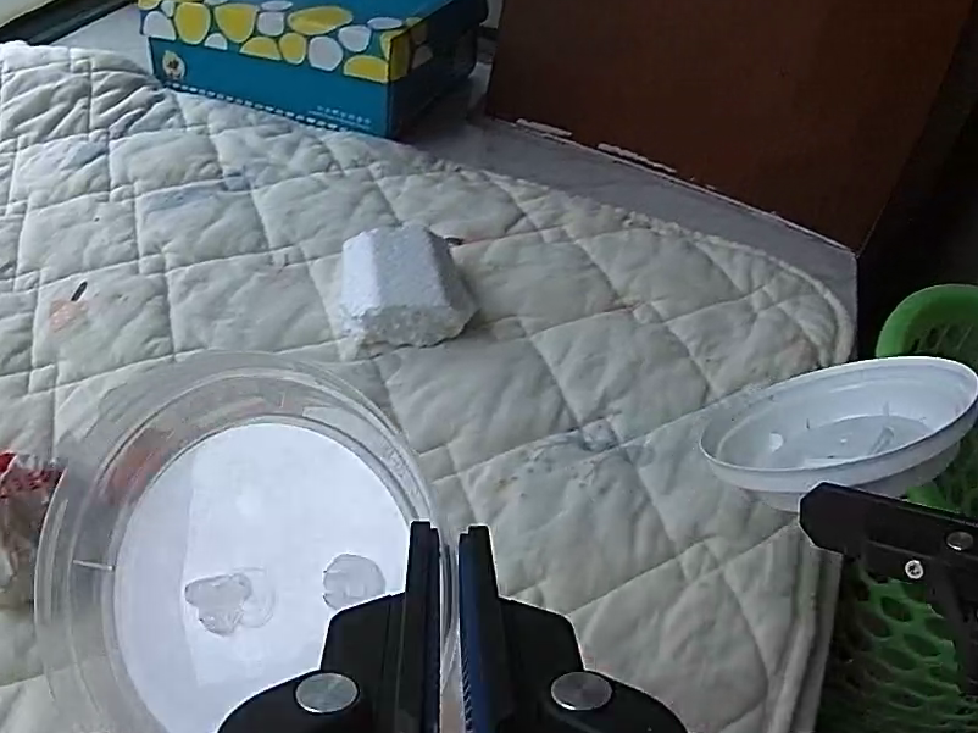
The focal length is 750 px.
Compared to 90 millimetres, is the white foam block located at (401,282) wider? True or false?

False.

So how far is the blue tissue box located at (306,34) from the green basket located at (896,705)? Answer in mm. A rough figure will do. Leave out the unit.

522

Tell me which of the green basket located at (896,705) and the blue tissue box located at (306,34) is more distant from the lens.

blue tissue box

